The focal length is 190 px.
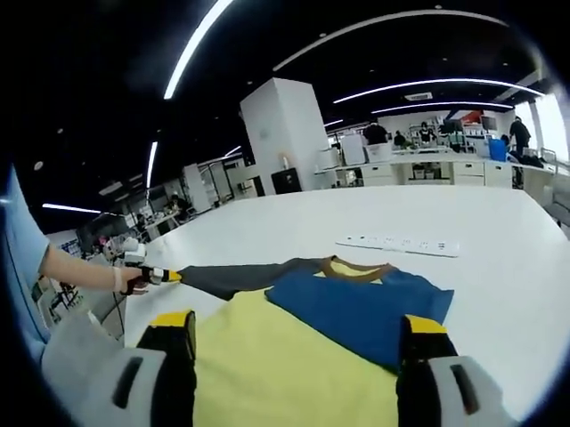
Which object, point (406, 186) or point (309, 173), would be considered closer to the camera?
point (406, 186)

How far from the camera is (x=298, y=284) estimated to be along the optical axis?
1.105 ft

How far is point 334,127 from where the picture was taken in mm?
5332

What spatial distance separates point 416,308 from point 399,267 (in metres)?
0.11

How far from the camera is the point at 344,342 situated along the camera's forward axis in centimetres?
19.7

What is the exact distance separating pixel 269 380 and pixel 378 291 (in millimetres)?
201

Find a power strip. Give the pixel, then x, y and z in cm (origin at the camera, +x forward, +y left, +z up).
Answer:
[396,245], at (37.1, -22.4, -3.7)

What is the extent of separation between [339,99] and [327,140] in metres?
2.10

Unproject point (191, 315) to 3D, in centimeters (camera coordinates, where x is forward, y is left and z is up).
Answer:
(9.2, 6.3, -5.3)

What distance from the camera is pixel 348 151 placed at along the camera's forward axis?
2.23 m

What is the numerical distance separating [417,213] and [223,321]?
577 mm

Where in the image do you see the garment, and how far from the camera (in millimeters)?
[294, 356], 198 millimeters

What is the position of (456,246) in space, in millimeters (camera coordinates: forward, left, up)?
(284, -335, -38)

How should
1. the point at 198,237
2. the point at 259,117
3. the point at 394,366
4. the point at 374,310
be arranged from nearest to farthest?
the point at 394,366 < the point at 374,310 < the point at 198,237 < the point at 259,117

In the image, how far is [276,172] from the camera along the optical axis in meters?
2.80

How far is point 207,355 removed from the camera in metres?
0.21

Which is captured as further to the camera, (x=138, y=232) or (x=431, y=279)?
(x=138, y=232)

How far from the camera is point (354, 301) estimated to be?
0.26 meters

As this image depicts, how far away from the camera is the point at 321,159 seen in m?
2.59
